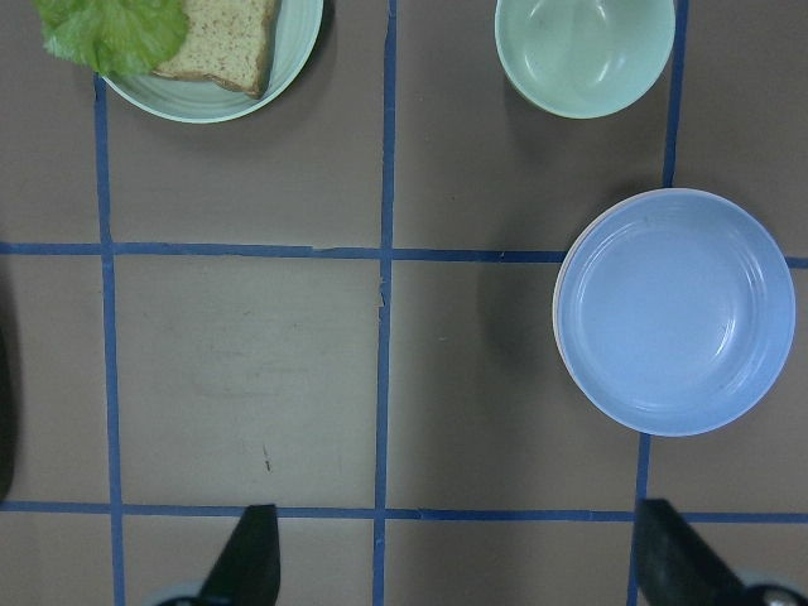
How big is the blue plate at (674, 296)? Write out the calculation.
True size ≈ 20.1 cm
Edges: (578, 385), (772, 239)
Apparent size = √((772 - 578)² + (385 - 239)²) = 243 px
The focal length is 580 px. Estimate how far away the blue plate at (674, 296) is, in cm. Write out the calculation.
Distance from the camera = focal length · true size / apparent size = 580 · 20.1 / 243 = 48.0 cm
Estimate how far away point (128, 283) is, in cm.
51.0
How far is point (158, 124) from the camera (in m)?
0.49
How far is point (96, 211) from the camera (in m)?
0.50
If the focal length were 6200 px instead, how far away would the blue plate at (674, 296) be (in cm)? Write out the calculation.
Distance from the camera = focal length · true size / apparent size = 6200 · 20.1 / 243 = 512.8 cm
